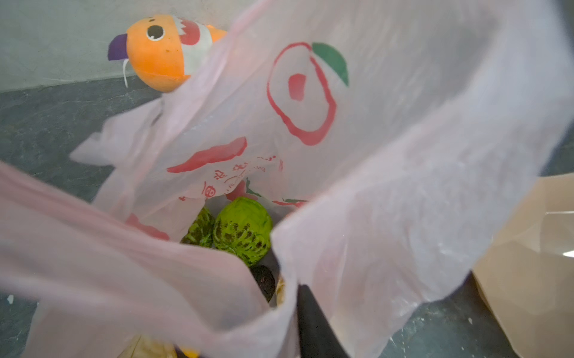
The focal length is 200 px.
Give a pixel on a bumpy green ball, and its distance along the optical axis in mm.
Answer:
(242, 228), 209 mm

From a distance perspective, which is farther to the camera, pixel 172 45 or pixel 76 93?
pixel 76 93

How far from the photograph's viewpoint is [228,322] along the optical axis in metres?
0.070

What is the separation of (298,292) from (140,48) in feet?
1.116

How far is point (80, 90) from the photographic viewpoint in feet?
1.144

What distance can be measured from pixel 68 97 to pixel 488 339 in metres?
0.692

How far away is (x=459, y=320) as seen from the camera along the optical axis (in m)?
0.248

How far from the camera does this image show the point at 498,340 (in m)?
0.242

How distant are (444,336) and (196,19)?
0.556 metres

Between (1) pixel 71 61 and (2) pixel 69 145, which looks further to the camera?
(1) pixel 71 61

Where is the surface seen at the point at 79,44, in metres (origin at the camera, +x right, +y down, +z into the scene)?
(-0.335, -0.214, 0.340)

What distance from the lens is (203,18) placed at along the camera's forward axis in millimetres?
343

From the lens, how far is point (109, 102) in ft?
1.125

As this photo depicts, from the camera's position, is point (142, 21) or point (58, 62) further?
point (58, 62)

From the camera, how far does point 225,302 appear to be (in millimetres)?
86

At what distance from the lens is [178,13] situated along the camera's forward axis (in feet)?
1.083

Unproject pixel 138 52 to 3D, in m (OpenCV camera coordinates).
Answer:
(-0.188, -0.160, 0.271)

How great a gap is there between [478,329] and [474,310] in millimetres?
18

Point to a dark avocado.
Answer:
[263,282]
